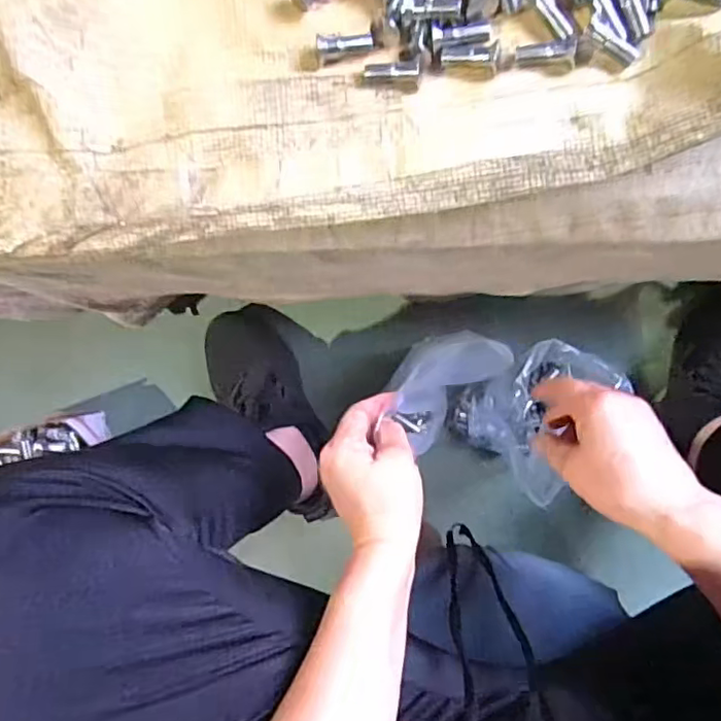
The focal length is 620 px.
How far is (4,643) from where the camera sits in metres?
0.30

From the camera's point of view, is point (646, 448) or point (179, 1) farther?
point (179, 1)

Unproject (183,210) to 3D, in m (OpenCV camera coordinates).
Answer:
(-0.109, -0.092, 0.379)

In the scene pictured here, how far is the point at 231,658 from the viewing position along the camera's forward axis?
34.4 cm

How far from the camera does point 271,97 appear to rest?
38.0 centimetres

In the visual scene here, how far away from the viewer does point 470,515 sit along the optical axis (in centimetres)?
66.0

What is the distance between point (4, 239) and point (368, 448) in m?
0.27

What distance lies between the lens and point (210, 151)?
37.6 centimetres

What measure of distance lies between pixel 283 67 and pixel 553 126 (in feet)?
0.56

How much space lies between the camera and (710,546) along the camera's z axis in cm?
31.7

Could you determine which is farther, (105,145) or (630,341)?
(630,341)

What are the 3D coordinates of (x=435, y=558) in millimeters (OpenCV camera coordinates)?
(61, 161, 501)

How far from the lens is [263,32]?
0.39 m

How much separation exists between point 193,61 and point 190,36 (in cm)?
1.8

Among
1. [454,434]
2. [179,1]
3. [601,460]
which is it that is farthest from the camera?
[454,434]

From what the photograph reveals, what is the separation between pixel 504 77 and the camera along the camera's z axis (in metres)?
0.38

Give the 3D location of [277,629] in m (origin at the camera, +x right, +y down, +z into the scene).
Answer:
(-0.049, 0.160, 0.365)

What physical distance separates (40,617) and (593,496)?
0.30 meters

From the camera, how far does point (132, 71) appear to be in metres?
0.39

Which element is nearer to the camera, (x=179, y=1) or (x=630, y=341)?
(x=179, y=1)

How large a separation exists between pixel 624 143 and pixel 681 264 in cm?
21.6

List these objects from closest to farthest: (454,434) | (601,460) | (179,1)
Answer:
(601,460) → (179,1) → (454,434)

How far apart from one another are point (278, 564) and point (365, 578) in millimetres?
422
